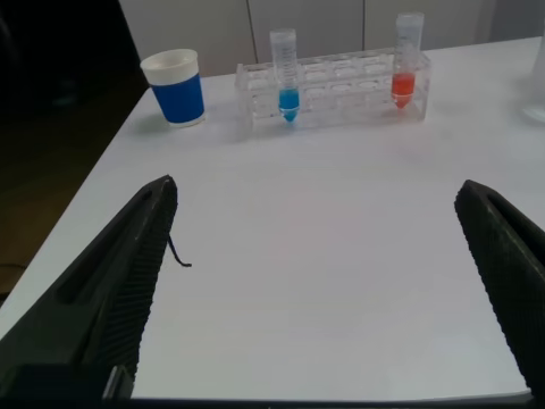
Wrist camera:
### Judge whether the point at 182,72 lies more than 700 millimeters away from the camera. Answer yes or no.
no

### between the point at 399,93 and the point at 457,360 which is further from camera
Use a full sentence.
Of the point at 399,93 and the point at 457,360, the camera is farther from the point at 399,93.

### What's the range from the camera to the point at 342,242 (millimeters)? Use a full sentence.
The distance from the camera to the point at 342,242 is 329 millimeters.

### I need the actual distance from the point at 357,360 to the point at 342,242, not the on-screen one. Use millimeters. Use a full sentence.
The Euclidean distance from the point at 357,360 to the point at 342,242 measures 109 millimeters.

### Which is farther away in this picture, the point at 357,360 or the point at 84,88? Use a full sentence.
Checking the point at 357,360 against the point at 84,88, the farther from the camera turns out to be the point at 84,88.

